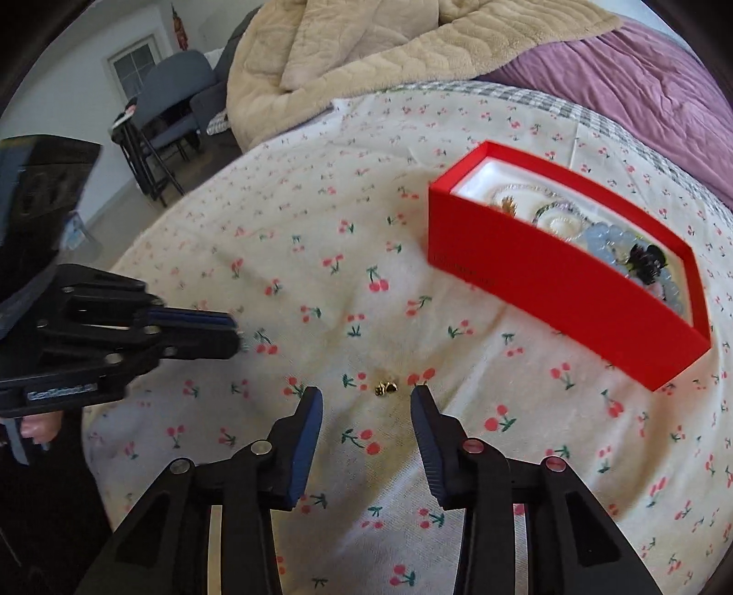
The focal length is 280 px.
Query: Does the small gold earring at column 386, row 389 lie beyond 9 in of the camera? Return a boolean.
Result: False
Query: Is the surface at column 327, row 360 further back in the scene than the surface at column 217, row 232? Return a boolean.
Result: False
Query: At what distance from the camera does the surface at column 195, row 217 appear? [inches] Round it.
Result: 12
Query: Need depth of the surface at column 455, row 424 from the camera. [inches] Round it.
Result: 3
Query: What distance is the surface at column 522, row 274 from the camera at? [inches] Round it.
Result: 5
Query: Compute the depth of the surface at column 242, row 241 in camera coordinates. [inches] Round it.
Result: 8
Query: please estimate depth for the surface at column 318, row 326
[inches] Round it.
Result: 6
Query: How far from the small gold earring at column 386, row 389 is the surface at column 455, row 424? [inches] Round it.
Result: 2
